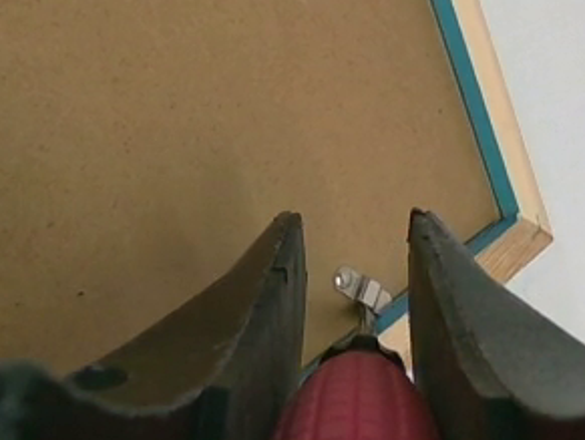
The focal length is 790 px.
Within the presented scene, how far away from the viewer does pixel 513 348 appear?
0.085 m

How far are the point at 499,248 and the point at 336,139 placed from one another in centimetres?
7.7

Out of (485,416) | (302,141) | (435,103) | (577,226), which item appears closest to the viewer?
(485,416)

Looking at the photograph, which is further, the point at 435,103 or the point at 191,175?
the point at 435,103

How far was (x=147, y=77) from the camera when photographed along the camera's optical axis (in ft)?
0.615

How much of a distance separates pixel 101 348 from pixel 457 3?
17.3 centimetres

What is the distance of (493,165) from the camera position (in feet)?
0.891

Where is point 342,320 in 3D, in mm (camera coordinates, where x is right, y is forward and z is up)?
(15, 224, -28)

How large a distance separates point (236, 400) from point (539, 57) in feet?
0.875

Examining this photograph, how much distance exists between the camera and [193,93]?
195mm

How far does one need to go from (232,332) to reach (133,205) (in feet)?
0.317

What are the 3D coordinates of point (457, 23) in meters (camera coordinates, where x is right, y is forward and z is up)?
(0.057, 0.262, 0.068)

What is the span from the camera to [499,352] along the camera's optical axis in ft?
0.276

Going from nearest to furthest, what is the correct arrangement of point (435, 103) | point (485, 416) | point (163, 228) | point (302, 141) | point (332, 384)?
point (485, 416) → point (332, 384) → point (163, 228) → point (302, 141) → point (435, 103)

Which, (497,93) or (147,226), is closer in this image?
(147,226)

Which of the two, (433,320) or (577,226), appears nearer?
(433,320)

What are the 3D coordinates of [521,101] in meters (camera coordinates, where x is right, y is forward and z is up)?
(0.089, 0.295, 0.046)

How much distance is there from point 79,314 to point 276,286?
0.259 feet

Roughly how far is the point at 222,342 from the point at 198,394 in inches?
0.77

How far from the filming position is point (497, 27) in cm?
28.9

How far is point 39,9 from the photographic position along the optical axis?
0.172 meters

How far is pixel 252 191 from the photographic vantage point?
20.6 cm

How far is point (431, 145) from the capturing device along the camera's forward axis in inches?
9.91
